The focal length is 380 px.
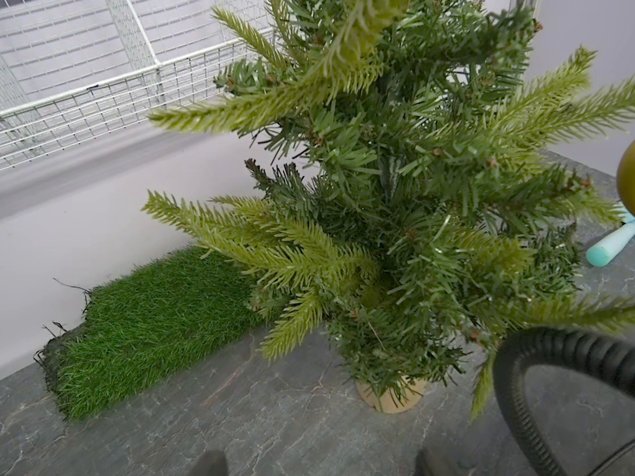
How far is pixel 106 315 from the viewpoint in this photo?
0.48 metres

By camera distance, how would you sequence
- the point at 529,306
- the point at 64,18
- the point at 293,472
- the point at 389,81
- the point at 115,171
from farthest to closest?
the point at 115,171, the point at 64,18, the point at 293,472, the point at 389,81, the point at 529,306

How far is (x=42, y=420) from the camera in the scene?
1.408 feet

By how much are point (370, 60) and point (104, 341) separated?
0.41 meters

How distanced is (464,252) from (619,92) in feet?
0.36

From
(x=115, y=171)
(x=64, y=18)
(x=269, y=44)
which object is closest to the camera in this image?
(x=269, y=44)

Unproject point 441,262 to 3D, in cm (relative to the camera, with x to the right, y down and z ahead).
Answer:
(6.1, 1.2, 18.8)

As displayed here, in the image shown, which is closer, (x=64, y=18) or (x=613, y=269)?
(x=64, y=18)

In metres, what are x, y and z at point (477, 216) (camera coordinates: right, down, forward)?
(0.083, -0.010, 0.201)

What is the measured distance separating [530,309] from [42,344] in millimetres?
610

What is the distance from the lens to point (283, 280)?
0.22m

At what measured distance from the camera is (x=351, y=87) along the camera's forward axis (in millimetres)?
175

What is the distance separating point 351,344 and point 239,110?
0.454 ft

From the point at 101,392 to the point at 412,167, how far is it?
0.41 metres

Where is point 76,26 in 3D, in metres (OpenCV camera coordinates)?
(-0.251, -0.205, 0.401)

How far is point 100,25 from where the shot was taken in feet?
1.35

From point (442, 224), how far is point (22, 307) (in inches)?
21.86

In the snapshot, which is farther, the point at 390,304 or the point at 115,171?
the point at 115,171

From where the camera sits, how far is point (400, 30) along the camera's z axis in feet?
0.65

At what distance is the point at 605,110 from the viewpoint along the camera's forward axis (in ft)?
0.66

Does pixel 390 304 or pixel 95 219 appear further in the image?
pixel 95 219

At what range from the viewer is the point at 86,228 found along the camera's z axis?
496 millimetres

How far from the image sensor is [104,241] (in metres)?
0.52
